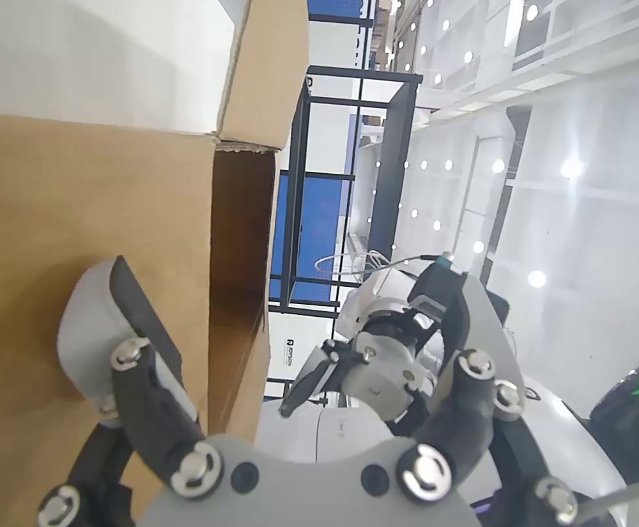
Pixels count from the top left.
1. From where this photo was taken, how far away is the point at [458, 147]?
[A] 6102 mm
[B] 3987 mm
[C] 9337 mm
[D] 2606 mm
[A] 6102 mm
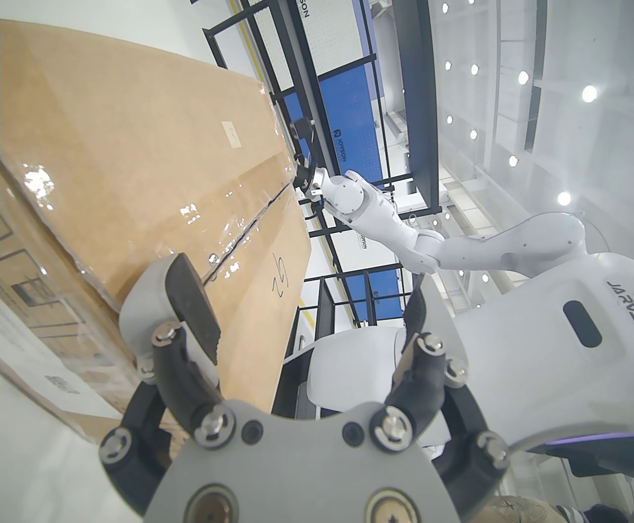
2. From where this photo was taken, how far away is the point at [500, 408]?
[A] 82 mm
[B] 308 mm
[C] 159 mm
[B] 308 mm
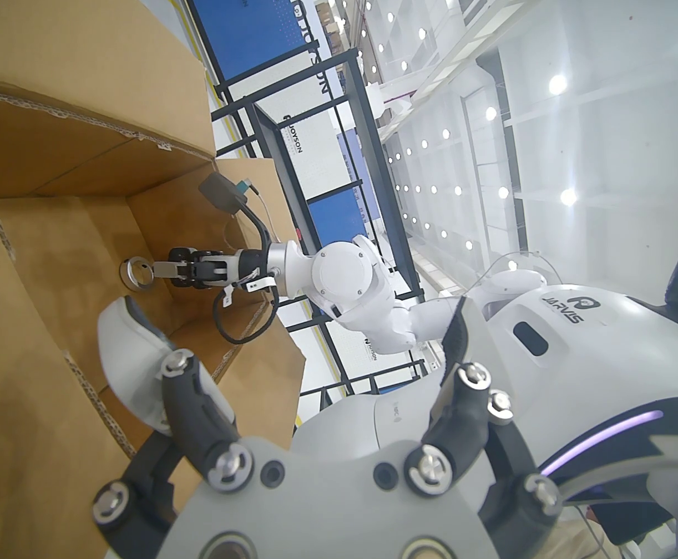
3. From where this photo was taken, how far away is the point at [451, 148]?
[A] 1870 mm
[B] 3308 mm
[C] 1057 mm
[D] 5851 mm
[D] 5851 mm
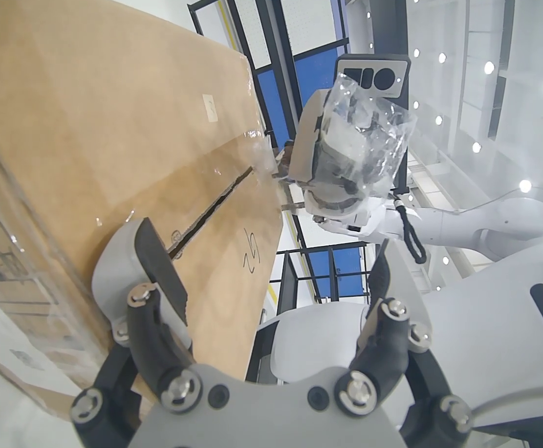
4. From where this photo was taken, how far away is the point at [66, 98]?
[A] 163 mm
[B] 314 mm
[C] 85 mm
[C] 85 mm
